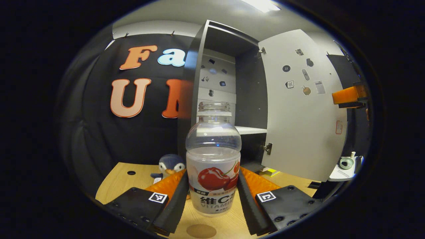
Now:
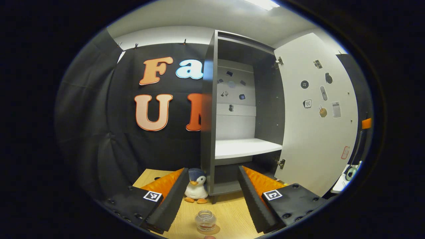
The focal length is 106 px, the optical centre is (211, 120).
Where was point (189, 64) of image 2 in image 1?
[172, 53]
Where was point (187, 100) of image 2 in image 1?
[165, 85]
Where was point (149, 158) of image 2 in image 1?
[122, 149]
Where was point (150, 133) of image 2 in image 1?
[124, 121]
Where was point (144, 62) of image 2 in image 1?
[129, 49]
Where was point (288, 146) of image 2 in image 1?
[273, 128]
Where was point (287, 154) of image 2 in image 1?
[273, 138]
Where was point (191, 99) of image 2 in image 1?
[169, 84]
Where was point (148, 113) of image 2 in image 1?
[123, 98]
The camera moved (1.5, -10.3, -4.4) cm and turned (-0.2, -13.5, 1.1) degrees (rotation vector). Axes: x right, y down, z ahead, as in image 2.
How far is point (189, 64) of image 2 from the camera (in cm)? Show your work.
Same point in image 1: (172, 53)
Lens distortion: too large to triangulate
Depth ≈ 78.1 cm
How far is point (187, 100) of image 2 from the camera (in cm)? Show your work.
Same point in image 1: (165, 85)
Lens distortion: too large to triangulate
Depth ≈ 74.3 cm
